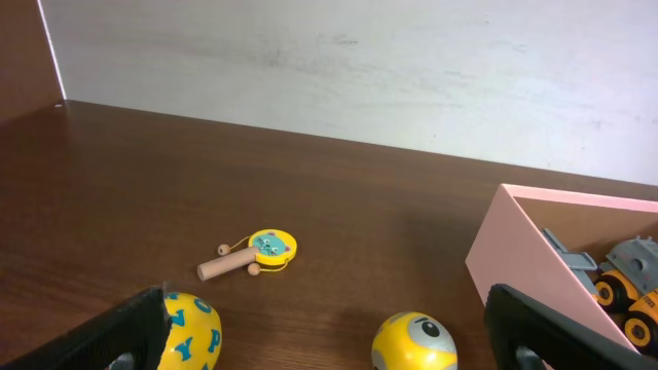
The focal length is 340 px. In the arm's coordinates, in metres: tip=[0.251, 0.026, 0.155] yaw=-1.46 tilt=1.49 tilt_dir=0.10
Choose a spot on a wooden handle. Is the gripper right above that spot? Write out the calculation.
Wooden handle: pixel (224, 263)
Spot straight below the gripper: below the picture
Gap right in the picture ≈ -0.078 m
Gap up in the picture ≈ 0.164 m
Picture right, in the arm's axes = (cos(yaw), sin(yaw)) = (cos(-1.46), sin(-1.46)) = (0.111, -0.994)
Picture up, in the arm's axes = (-sin(yaw), cos(yaw)) = (0.994, 0.111)
Move = gap right * picture right + gap up * picture up = -0.078 * (0.111, -0.994) + 0.164 * (0.994, 0.111) = (0.154, 0.096) m
Target = tip + move = (0.251, 0.026) + (0.154, 0.096) = (0.405, 0.122) m
Length of the move = sqrt(0.154^2 + 0.096^2) = 0.181 m
Lined up (within 0.02 m)? 0.181 >= 0.02, so no
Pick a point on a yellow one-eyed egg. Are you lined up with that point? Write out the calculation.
Yellow one-eyed egg: pixel (412, 343)
Spot straight below the gripper: below the picture
Gap right in the picture ≈ 0.069 m
Gap up in the picture ≈ 0.069 m
Picture right, in the arm's axes = (cos(yaw), sin(yaw)) = (cos(-1.46), sin(-1.46)) = (0.111, -0.994)
Picture up, in the arm's axes = (-sin(yaw), cos(yaw)) = (0.994, 0.111)
Move = gap right * picture right + gap up * picture up = 0.069 * (0.111, -0.994) + 0.069 * (0.994, 0.111) = (0.076, -0.061) m
Target = tip + move = (0.251, 0.026) + (0.076, -0.061) = (0.327, -0.035) m
Length of the move = sqrt(0.076^2 + (-0.061)^2) = 0.097 m
Lined up (within 0.02 m)? 0.097 >= 0.02, so no
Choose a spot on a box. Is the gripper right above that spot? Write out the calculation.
Box: pixel (592, 221)
Spot straight below the gripper: below the picture
Gap right in the picture ≈ 0.279 m
Gap up in the picture ≈ 0.203 m
Picture right, in the arm's axes = (cos(yaw), sin(yaw)) = (cos(-1.46), sin(-1.46)) = (0.111, -0.994)
Picture up, in the arm's axes = (-sin(yaw), cos(yaw)) = (0.994, 0.111)
Move = gap right * picture right + gap up * picture up = 0.279 * (0.111, -0.994) + 0.203 * (0.994, 0.111) = (0.233, -0.255) m
Target = tip + move = (0.251, 0.026) + (0.233, -0.255) = (0.484, -0.229) m
Length of the move = sqrt(0.233^2 + (-0.255)^2) = 0.345 m
Lined up (within 0.02 m)? 0.345 >= 0.02, so no
